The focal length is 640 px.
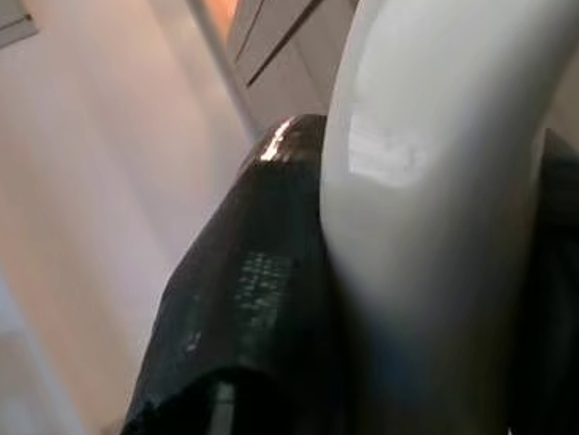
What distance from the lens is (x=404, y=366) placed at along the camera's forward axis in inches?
2.49

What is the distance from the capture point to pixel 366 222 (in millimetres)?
59

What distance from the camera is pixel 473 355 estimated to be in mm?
62

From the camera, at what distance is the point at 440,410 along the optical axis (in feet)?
0.215

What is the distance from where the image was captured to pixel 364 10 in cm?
6.1

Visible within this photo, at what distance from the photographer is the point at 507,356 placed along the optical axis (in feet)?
0.210

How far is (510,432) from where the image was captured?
69 mm

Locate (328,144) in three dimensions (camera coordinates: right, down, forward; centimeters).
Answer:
(0.4, -0.7, 6.3)

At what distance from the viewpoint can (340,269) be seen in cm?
6.2

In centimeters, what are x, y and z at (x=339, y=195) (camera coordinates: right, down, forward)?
(0.5, -0.2, 6.1)

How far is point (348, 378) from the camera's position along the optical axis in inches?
2.62

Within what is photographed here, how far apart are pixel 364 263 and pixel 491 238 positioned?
0.039ft

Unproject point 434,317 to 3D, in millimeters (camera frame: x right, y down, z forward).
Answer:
(13, 9, 60)
